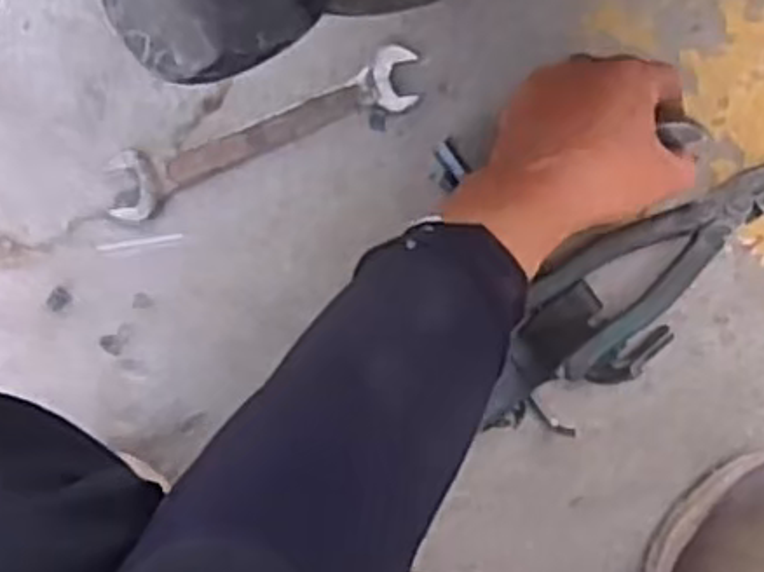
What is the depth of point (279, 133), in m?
0.600
